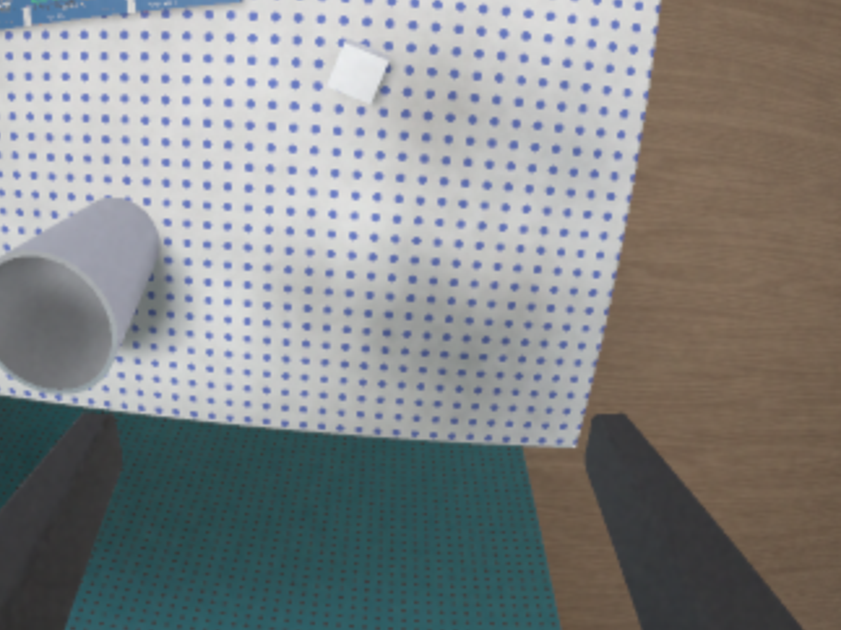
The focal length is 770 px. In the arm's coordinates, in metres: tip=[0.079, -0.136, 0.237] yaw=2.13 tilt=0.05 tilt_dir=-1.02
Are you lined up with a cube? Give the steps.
Cube: at (358, 71)
Going straight down, the gripper lands at: (381, 100)
Gap right in the image ~ -0.011 m
Gap up in the image ~ 0.020 m
Image right, in the arm's axes = (cos(yaw), sin(yaw)) = (cos(2.13), sin(2.13)) = (-0.531, 0.848)
Image up, in the arm's axes = (-sin(yaw), cos(yaw)) = (-0.848, -0.531)
Move = gap right * image right + gap up * image up = -0.011 * (-0.531, 0.848) + 0.020 * (-0.848, -0.531) = (-0.011, -0.020) m
Goal = tip + move = (0.079, -0.136) + (-0.011, -0.020) = (0.068, -0.156) m
Distance to move = sqrt((-0.011)**2 + (-0.020)**2) = 0.023 m
Lined up (within 0.02 m)? 0.023 >= 0.02, so no
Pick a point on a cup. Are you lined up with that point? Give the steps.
Cup: at (58, 308)
Going straight down, the gripper lands at: (381, 100)
Gap right in the image ~ -0.178 m
Gap up in the image ~ -0.104 m
Image right, in the arm's axes = (cos(yaw), sin(yaw)) = (cos(2.13), sin(2.13)) = (-0.531, 0.848)
Image up, in the arm's axes = (-sin(yaw), cos(yaw)) = (-0.848, -0.531)
Move = gap right * image right + gap up * image up = -0.178 * (-0.531, 0.848) + (-0.104) * (-0.848, -0.531) = (0.183, -0.096) m
Goal = tip + move = (0.079, -0.136) + (0.183, -0.096) = (0.262, -0.232) m
Distance to move = sqrt(0.183**2 + (-0.096)**2) = 0.207 m
Lined up (within 0.02 m)? 0.207 >= 0.02, so no
